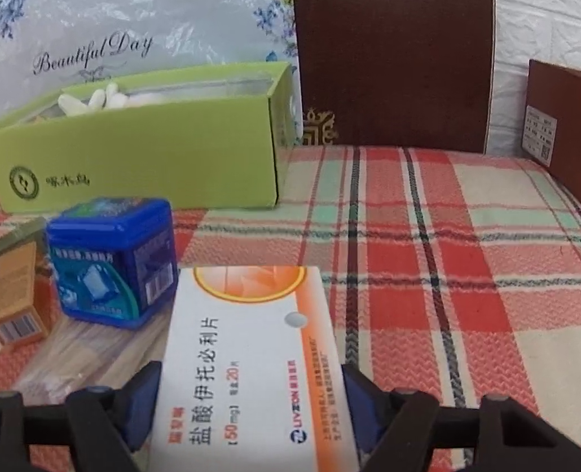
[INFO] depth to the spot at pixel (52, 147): 303 mm
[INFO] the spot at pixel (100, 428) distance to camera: 68 mm
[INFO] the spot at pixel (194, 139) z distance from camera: 291 mm
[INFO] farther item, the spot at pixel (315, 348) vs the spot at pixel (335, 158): the spot at pixel (335, 158)
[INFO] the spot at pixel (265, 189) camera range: 311 mm
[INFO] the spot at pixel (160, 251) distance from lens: 206 mm
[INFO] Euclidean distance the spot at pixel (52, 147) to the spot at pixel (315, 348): 290 mm
